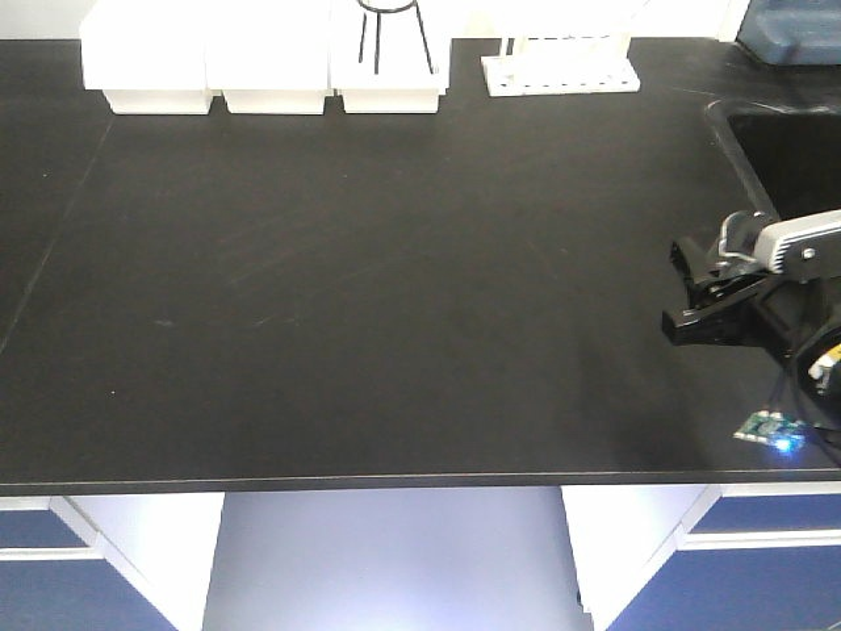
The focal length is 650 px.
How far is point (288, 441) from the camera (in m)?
0.576
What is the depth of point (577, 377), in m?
0.619
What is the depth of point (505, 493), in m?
1.356
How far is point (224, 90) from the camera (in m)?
0.859
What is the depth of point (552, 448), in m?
0.572
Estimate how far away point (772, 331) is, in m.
0.415
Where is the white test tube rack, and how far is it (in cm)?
(589, 63), 94.3 cm
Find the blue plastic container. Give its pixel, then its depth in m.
(778, 32), 0.963 m
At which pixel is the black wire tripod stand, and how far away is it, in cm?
(377, 26), 100.5 cm
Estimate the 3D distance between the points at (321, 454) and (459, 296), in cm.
22.6
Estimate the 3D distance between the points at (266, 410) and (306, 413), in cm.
3.8
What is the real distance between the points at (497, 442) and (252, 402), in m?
0.228
